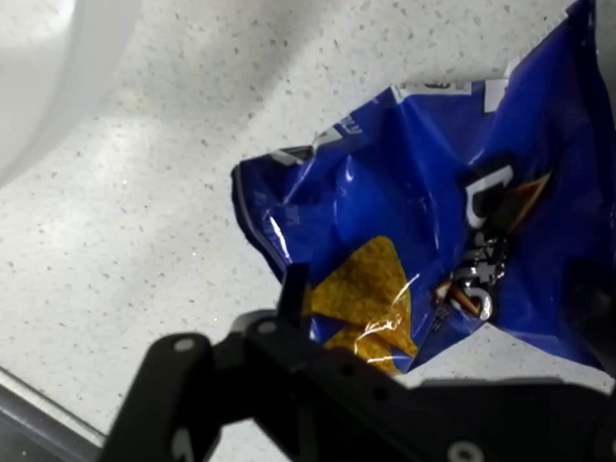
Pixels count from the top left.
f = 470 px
### In the actual world, the spot at pixel (x=572, y=393) is how far from the spot at pixel (x=357, y=43)? Roughly is fine. Don't use digits.
Six inches.

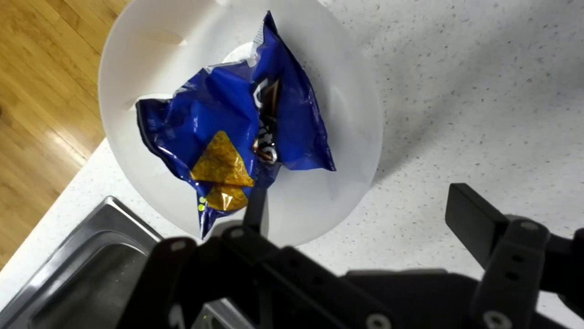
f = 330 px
### In the actual world, the spot at pixel (x=311, y=31) is how far from the spot at pixel (x=82, y=175)? Roughly is fine. Don't use digits.
Twelve inches.

